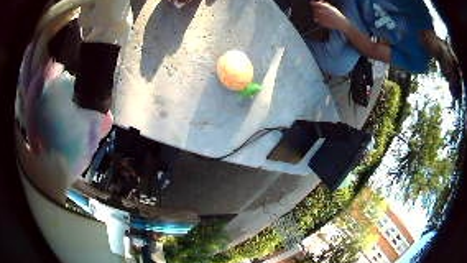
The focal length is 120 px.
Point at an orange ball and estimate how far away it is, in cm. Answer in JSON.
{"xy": [235, 71], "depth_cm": 27.6}
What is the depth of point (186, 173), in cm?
112.7
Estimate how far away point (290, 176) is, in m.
2.08
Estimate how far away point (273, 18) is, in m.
0.32
